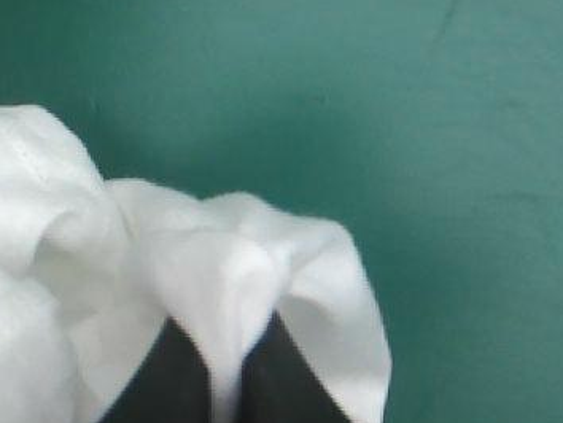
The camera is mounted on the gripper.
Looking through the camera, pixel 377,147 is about 19.2 cm away.
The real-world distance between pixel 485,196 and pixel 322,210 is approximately 3.9 cm.
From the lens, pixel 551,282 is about 19.4 cm away.
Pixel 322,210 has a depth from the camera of 19.5 cm.
